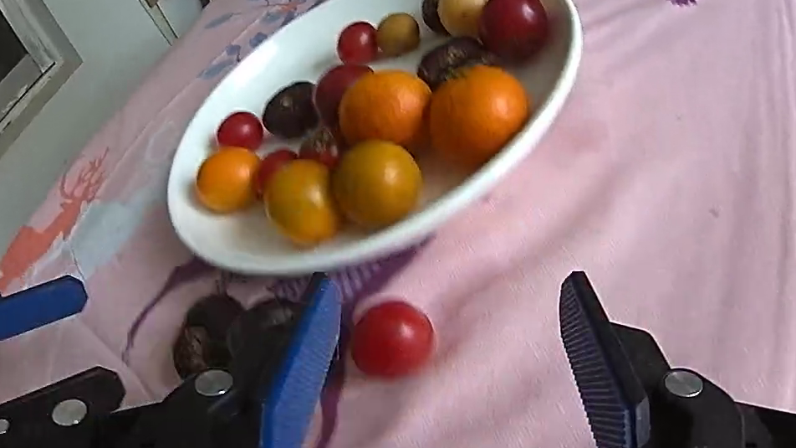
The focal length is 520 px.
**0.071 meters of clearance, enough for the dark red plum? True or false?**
true

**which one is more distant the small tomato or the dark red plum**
My answer is the dark red plum.

